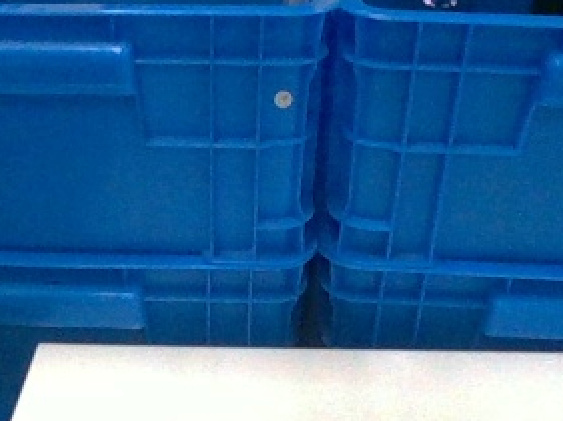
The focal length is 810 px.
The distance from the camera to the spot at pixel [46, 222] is 47.1 cm.
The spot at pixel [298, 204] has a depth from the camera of 47.9 cm.
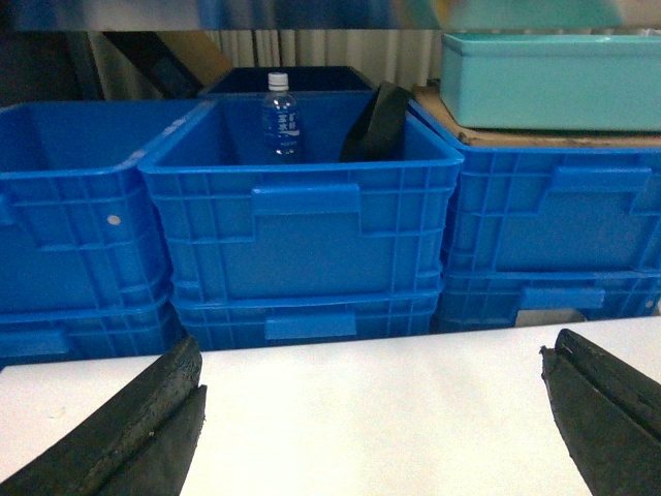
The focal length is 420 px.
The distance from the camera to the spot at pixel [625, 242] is 49.7 cm.
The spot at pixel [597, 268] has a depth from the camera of 51.4 cm.
